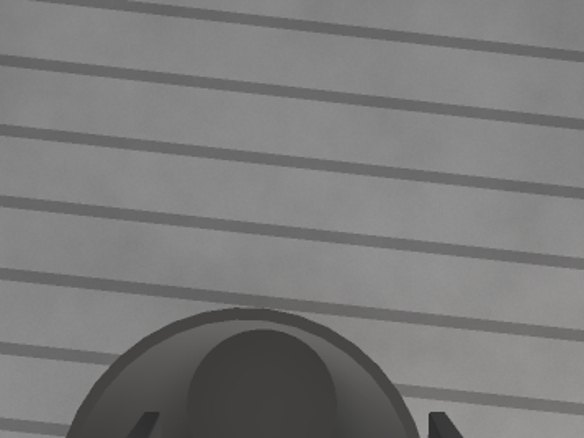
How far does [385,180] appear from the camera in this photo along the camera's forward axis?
21.9 centimetres

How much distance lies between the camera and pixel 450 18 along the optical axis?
0.222m

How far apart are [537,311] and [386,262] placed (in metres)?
0.063

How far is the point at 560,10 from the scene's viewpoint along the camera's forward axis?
8.75 inches

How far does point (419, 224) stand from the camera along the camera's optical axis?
218 millimetres

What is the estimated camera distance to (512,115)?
0.220 meters

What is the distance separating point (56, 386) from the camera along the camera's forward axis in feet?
0.706

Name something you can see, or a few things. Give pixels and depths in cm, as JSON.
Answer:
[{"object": "cup", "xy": [244, 394], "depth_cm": 21.1}]

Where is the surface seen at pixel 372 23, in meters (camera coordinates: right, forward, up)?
(0.033, 0.222, 0.080)

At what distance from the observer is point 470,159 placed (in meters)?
0.219

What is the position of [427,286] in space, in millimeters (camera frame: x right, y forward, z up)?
(54, 217, -27)

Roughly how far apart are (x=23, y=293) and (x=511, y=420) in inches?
7.74

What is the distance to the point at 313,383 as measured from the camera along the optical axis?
21.1 cm
